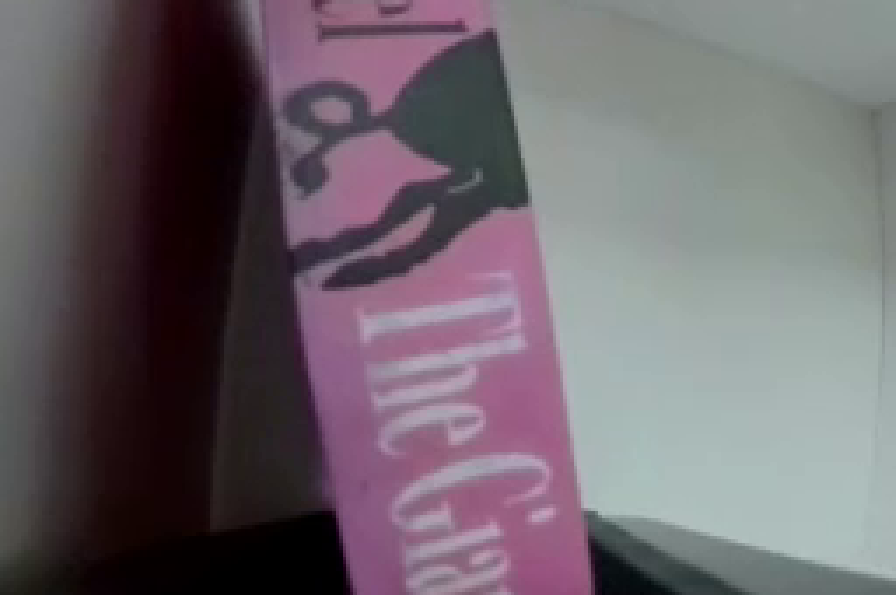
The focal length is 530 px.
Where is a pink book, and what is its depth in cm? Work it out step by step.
Position in the image: (421, 299)
Edge pixels: (305, 356), (546, 312)
Size in pixels = sqrt((546 - 305)^2 + (356 - 312)^2) = 245 px
Real size: about 3.1 cm
Depth = focal length * real size / size in pixels = 530 * 3.1 / 245 = 6.7 cm
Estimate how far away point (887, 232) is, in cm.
29.0
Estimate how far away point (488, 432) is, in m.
0.07
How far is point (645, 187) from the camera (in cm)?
25.0
